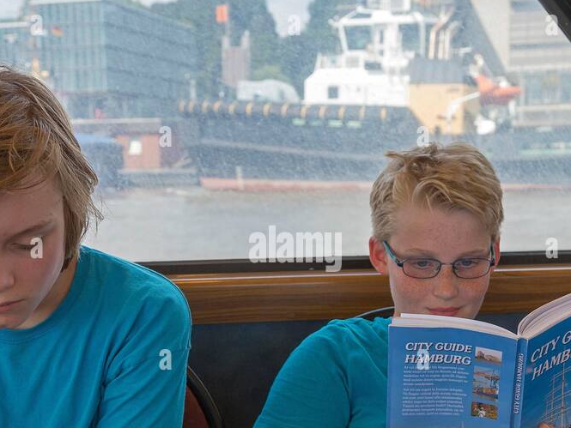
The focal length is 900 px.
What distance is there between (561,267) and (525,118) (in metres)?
0.46

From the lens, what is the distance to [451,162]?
175 cm

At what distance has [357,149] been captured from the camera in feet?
8.37

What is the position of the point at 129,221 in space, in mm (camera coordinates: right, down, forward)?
(-430, 22, 2483)

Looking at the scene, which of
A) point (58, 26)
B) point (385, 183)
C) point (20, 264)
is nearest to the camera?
point (20, 264)

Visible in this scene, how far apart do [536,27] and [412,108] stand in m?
0.40

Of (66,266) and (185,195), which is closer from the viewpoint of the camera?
(66,266)

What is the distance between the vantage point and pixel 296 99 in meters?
2.53

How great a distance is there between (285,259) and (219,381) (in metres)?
0.40

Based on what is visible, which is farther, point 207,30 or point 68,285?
point 207,30

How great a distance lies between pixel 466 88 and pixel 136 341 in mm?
1448

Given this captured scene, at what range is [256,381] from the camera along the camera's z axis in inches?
86.9

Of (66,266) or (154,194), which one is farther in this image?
(154,194)

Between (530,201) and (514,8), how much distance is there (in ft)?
1.78

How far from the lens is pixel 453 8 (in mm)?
2556

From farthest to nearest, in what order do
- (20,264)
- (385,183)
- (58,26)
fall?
1. (58,26)
2. (385,183)
3. (20,264)

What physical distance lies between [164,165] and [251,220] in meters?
0.28

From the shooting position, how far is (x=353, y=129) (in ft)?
8.37

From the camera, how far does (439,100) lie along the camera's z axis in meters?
2.57

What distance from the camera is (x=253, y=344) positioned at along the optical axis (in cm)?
221

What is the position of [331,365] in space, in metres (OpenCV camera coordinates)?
(0.09, 0.29, 1.68)

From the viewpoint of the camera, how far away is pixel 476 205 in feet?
5.53

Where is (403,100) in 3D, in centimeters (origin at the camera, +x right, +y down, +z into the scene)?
(34, -32, 257)
